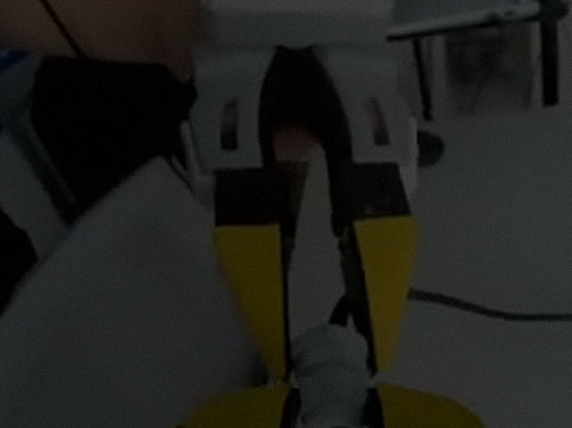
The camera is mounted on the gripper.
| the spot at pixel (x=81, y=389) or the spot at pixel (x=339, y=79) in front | The spot at pixel (x=339, y=79). |
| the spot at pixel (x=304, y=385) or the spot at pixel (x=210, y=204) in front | The spot at pixel (x=304, y=385). |
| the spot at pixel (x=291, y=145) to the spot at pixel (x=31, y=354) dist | 207 mm. |
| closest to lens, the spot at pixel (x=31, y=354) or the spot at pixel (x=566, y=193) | The spot at pixel (x=31, y=354). |
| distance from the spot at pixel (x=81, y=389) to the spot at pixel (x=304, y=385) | 219 mm. |
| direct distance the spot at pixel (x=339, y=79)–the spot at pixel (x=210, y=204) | 69 mm. |
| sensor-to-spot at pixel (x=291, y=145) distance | 211 mm. |
